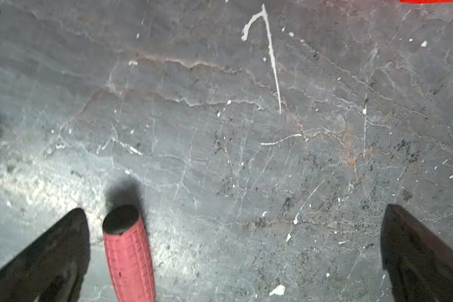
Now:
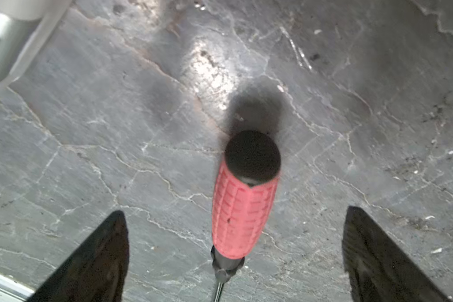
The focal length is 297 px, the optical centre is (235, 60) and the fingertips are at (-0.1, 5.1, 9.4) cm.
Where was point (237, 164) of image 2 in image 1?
[109, 225]
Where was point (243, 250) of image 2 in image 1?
[144, 300]
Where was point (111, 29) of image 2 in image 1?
[8, 184]
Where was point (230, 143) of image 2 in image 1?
[105, 220]
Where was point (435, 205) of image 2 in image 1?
[260, 203]
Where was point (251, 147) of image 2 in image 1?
[117, 213]
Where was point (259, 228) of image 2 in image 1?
[145, 271]
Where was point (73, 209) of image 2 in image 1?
out of view
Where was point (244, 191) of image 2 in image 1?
[119, 241]
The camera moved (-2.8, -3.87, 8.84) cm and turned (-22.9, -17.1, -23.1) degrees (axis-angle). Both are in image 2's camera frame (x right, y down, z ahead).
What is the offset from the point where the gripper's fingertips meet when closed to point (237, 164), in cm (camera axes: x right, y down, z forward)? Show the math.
Same point in image 1: (109, 225)
Lens distortion: small
With the camera's turn undone = (109, 225) rotated by (22.9, 17.1, 23.1) degrees = (187, 53)
Shift in y = 53 - 164 = -111 px
Pixels from centre = 53 - 60 = -7 px
Depth = (focal length * move down - pixels from centre * move ahead) / shift = (297 * (-3.87) - (-7) * 8.84) / (-111) = (-1149.39 - (-61.88)) / (-111) = -1087.51 / (-111) = 9.8 cm
Right of the camera ~ 0.1 cm
Down from the camera ~ 3.2 cm
From the fingertips = (right, down, depth) - fingertips = (0.1, 3.2, 9.8) - (-0.1, 5.1, 9.4) = (0.2, -1.9, 0.4) cm
Would closing now pinch that exact spot? maybe
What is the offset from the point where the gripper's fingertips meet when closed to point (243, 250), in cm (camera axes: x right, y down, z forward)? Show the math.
Same point in image 1: (144, 300)
Lens distortion: small
With the camera's turn undone = (144, 300) rotated by (22.9, 17.1, 23.1) degrees = (196, 114)
Shift in y = 114 - 250 = -136 px
Pixels from centre = 114 - 60 = 54 px
Depth = (focal length * move down - pixels from centre * move ahead) / shift = (297 * (-3.87) - 54 * 8.84) / (-136) = (-1149.39 - 477.36) / (-136) = -1626.75 / (-136) = 12.0 cm
Right of the camera ~ 0.3 cm
Down from the camera ~ 7.2 cm
From the fingertips = (right, down, depth) - fingertips = (0.3, 7.2, 12.0) - (-0.1, 5.1, 9.4) = (0.4, 2.1, 2.6) cm
Would closing now pinch that exact spot? no
